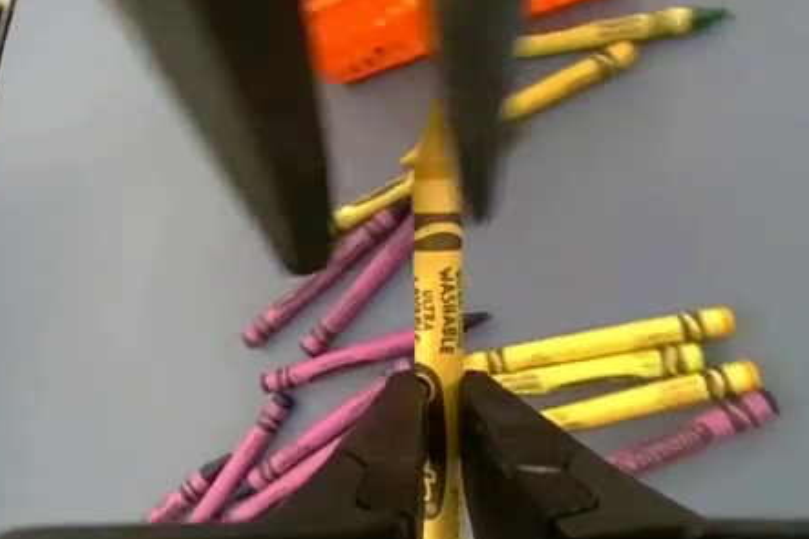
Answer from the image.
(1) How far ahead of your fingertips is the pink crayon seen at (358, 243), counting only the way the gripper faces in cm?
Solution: 13.0 cm
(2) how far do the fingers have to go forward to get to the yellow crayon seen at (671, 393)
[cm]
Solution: 5.9 cm
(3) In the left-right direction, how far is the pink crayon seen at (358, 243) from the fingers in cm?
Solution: left by 2.0 cm
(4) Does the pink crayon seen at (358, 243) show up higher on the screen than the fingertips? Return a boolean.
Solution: true
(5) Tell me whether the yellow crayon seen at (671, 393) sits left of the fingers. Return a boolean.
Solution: false
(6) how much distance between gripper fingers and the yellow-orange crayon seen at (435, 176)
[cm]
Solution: 4.2 cm
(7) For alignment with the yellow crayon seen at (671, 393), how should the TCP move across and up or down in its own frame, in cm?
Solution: right by 7.5 cm, down by 2.9 cm
